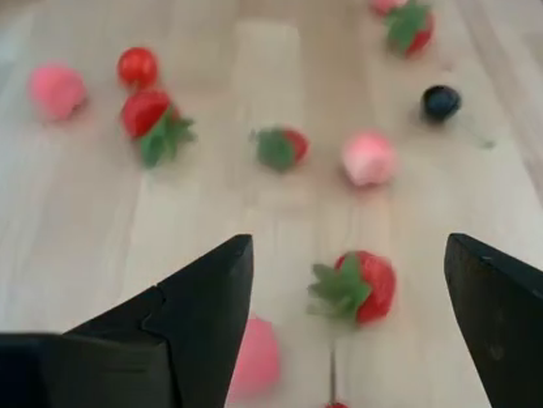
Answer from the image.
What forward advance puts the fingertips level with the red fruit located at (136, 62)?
approx. 6.6 in
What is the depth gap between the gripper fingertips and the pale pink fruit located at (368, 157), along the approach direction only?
approx. 4.8 in
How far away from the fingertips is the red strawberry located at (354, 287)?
approx. 3.1 in
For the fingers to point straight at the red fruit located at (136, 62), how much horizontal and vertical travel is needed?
left: 4.3 in, up: 1.4 in
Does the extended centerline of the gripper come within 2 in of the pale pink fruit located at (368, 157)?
yes
